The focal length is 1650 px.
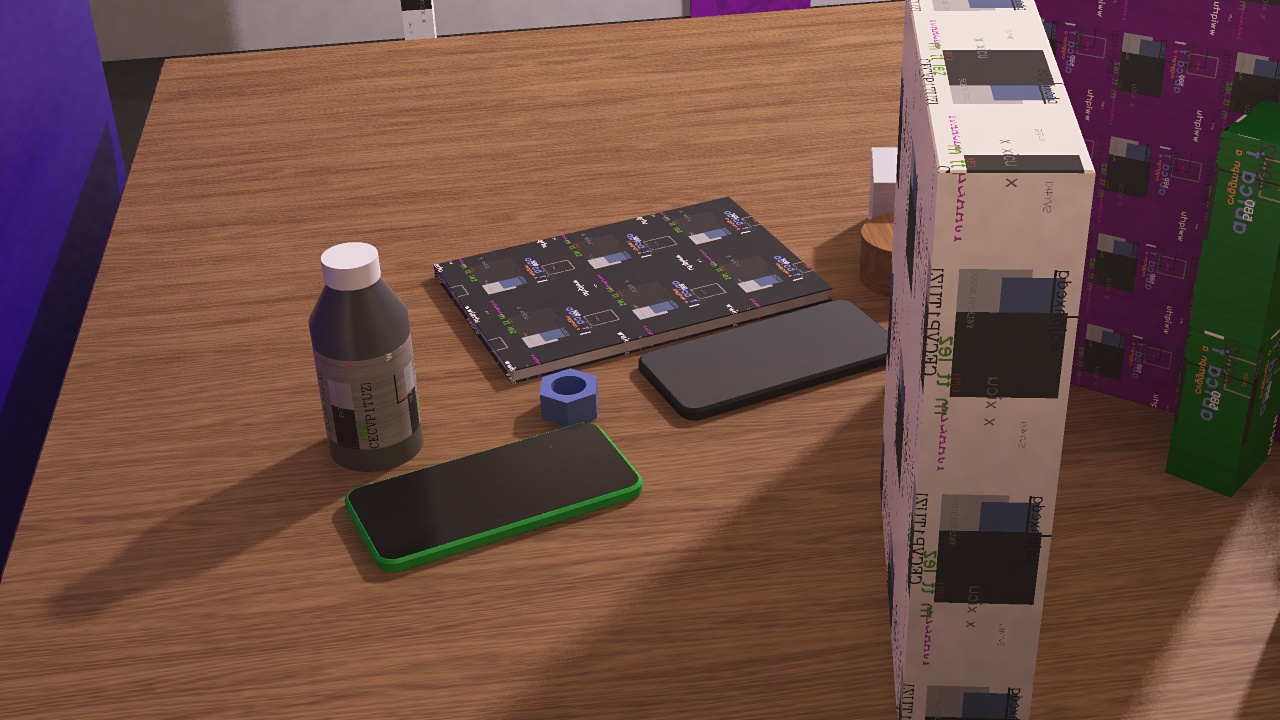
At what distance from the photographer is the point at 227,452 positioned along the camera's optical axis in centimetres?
93.9

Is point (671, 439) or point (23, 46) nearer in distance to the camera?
point (671, 439)

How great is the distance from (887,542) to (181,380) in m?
0.449

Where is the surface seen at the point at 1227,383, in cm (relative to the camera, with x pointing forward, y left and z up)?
(84.2, -29.9, -1.2)

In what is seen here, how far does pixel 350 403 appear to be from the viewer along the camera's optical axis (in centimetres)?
89.4

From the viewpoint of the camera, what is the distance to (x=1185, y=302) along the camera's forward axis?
2.962 feet

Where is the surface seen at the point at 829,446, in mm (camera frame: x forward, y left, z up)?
(923, -106, -48)

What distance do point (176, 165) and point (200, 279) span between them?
194mm

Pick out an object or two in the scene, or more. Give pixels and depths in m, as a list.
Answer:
- phone (490,496): 0.880 m
- box (1234,316): 0.823 m

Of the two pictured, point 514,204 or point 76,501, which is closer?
point 76,501

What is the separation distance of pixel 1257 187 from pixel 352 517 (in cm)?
48.3

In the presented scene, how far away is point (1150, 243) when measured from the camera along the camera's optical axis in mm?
898

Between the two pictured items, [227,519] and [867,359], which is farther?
[867,359]

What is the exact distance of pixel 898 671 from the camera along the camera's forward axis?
73.6 centimetres

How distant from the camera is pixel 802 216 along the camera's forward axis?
45.81 inches

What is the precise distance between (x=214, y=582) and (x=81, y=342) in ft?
0.918

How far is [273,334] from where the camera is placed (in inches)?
41.32

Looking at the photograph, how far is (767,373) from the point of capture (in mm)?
975
